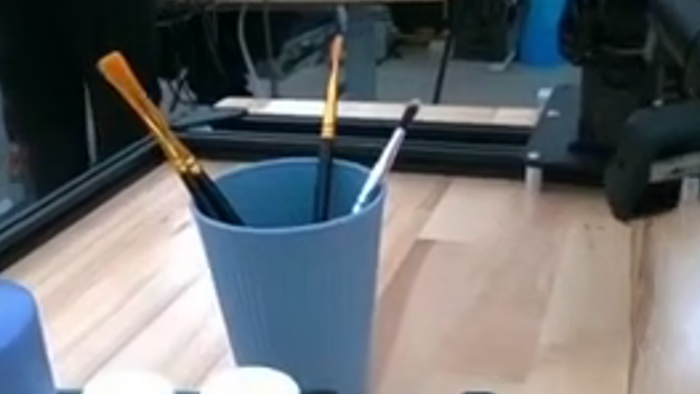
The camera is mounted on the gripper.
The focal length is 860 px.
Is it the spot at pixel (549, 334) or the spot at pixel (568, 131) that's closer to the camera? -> the spot at pixel (549, 334)
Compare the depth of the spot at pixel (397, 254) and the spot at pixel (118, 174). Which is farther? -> the spot at pixel (118, 174)
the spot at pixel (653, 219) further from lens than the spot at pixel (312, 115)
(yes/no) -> no
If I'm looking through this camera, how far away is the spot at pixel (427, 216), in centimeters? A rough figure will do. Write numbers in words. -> sixty centimetres
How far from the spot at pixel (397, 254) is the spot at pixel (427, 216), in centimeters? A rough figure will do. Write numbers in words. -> six centimetres
